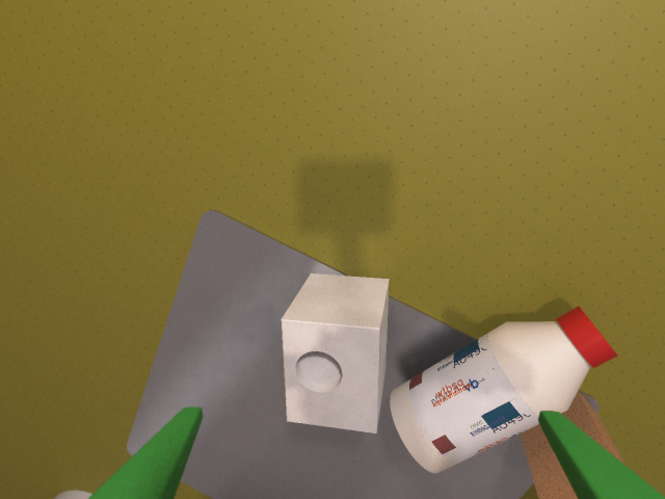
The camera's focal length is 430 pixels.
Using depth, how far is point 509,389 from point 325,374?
About 95 mm

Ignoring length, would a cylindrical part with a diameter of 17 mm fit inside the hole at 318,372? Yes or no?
Yes

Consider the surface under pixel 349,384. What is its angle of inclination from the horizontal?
About 0 degrees

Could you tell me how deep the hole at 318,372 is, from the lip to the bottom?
About 7 mm

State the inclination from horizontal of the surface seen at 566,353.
About 38 degrees

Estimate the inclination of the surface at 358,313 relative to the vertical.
About 0 degrees

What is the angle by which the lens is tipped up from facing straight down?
About 22 degrees

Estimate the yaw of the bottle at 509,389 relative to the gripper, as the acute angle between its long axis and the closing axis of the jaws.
About 42 degrees

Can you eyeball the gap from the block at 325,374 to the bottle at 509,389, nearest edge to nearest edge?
About 6 mm

